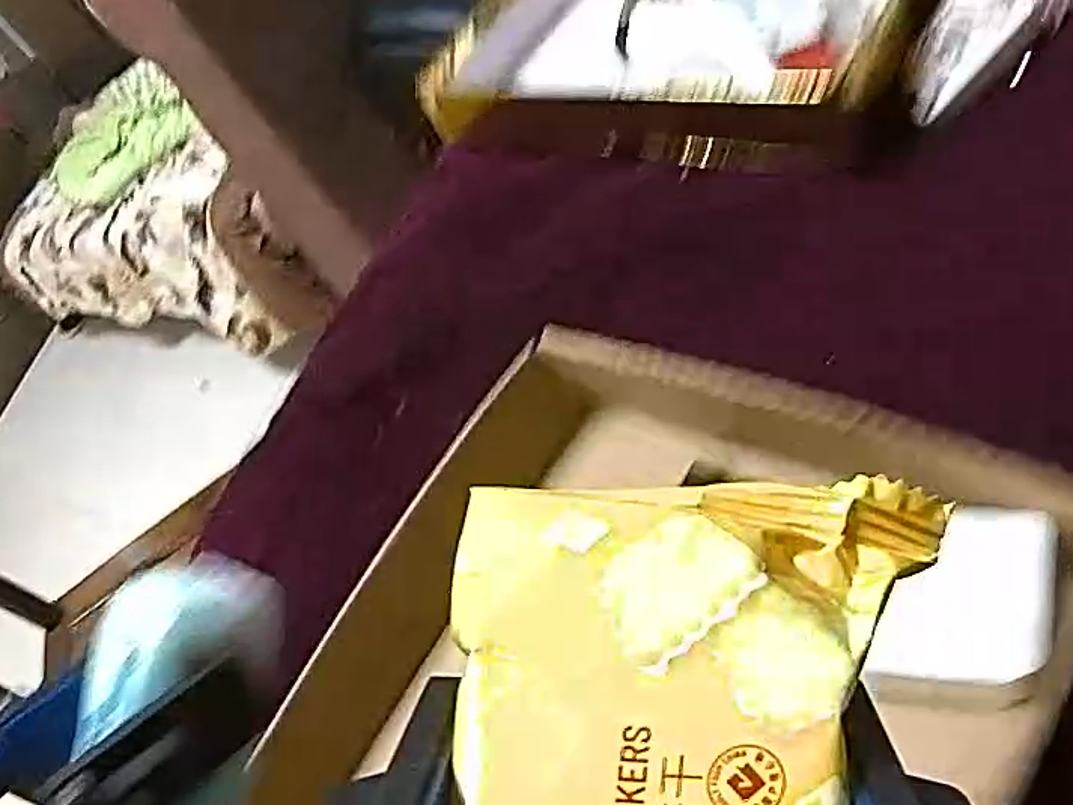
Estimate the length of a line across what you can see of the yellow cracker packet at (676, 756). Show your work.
Real size ≈ 4.4 cm
Edges: (453, 736), (846, 772)
Size in pixels = √((846 - 453)² + (772 - 736)²) = 395 px
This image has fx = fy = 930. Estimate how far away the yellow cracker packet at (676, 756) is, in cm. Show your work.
Distance from the camera = focal length × real size / size in pixels = 930 × 4.4 / 395 = 10.4 cm
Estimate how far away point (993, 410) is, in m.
0.27
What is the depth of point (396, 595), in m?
0.30
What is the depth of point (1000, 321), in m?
0.28
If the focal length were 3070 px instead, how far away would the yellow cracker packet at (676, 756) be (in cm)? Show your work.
Distance from the camera = focal length × real size / size in pixels = 3070 × 4.4 / 395 = 34.2 cm
